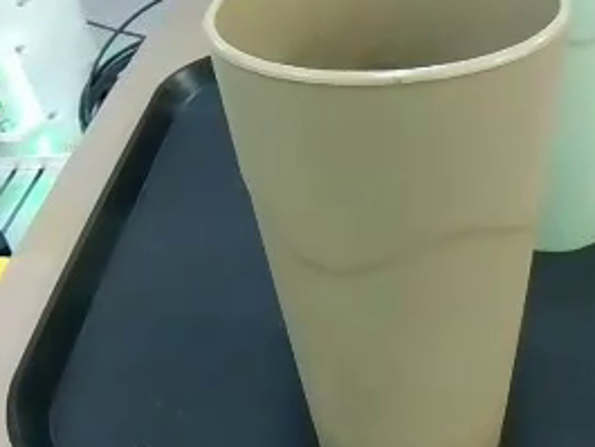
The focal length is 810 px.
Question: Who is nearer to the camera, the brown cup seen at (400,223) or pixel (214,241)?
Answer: The brown cup seen at (400,223)

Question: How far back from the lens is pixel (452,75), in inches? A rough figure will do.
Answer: 6 in

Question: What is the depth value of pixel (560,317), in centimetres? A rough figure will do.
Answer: 31 cm

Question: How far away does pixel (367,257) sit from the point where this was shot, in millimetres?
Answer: 186 mm

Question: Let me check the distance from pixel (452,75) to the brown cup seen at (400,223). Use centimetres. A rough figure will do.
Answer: 4 cm

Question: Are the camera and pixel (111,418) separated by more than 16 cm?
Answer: Yes

